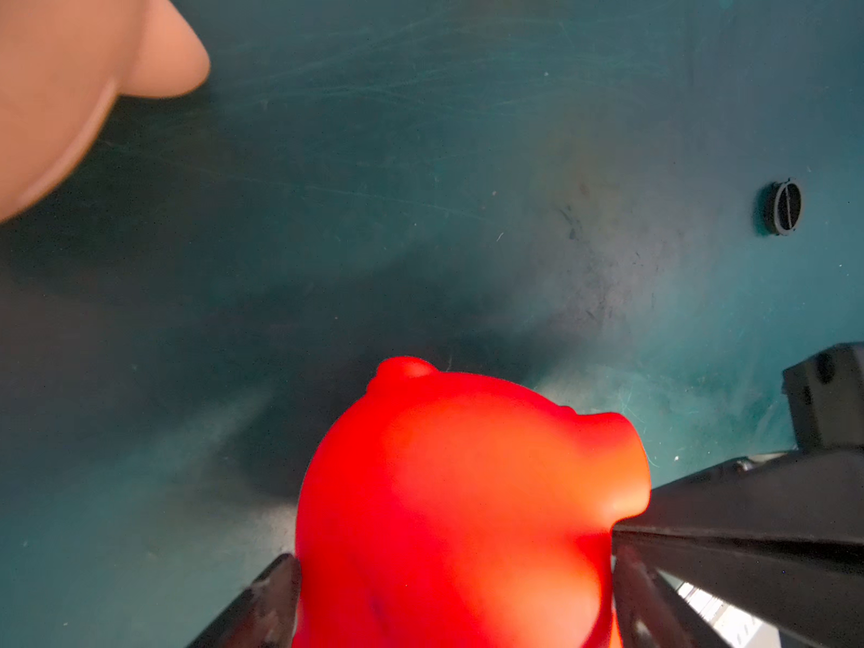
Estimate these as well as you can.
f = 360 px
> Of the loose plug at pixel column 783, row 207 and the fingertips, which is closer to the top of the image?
The loose plug at pixel column 783, row 207
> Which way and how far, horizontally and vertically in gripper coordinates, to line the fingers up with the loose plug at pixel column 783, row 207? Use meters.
Right by 0.225 m and up by 0.050 m
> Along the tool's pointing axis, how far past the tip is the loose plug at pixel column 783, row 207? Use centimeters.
19.7 cm
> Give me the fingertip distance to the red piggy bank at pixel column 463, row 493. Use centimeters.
1.4 cm
